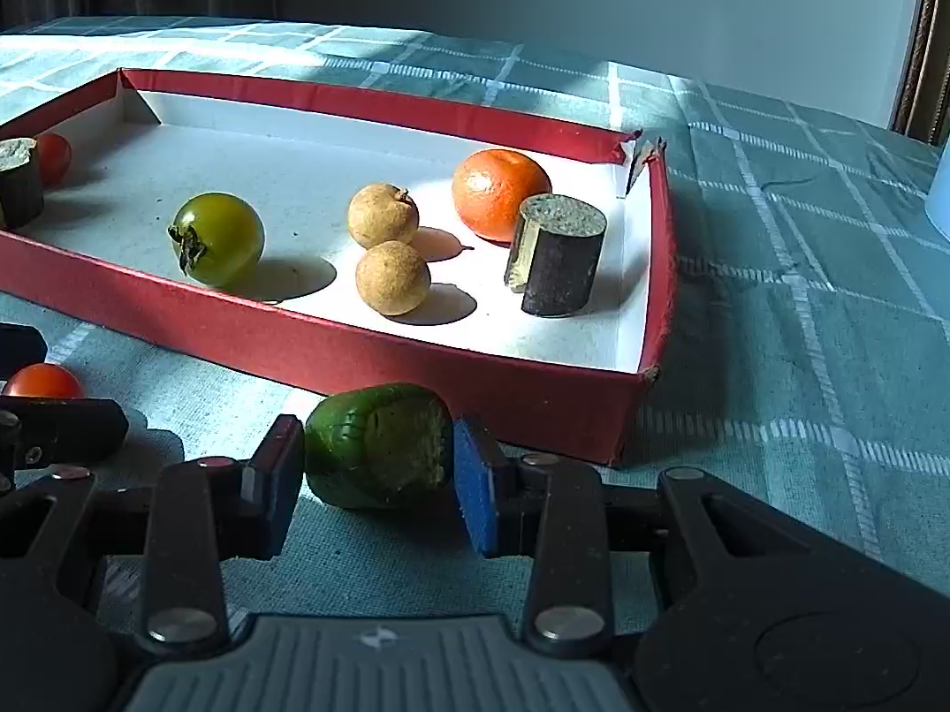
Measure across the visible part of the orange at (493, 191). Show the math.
True size ≈ 4.0 cm
Opposite edges: (467, 226), (523, 154)
Apparent size = √((523 - 467)² + (226 - 154)²) = 91 px
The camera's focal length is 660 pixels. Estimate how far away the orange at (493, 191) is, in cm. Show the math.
Depth = focal length · true size / apparent size = 660 · 4.0 / 91 = 29.0 cm
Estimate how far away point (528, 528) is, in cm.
9.3
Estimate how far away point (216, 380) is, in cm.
20.5
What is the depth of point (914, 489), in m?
0.158
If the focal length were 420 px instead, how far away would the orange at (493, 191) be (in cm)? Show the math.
Depth = focal length · true size / apparent size = 420 · 4.0 / 91 = 18.5 cm
